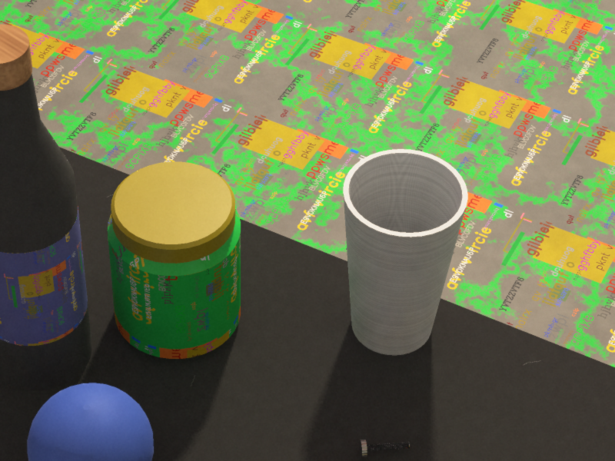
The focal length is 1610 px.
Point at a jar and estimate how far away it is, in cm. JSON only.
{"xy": [175, 260], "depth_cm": 87.8}
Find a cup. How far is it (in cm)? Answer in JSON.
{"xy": [395, 260], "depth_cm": 87.8}
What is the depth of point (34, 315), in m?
0.876
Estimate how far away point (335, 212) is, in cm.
212.1
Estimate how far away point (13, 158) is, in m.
0.808
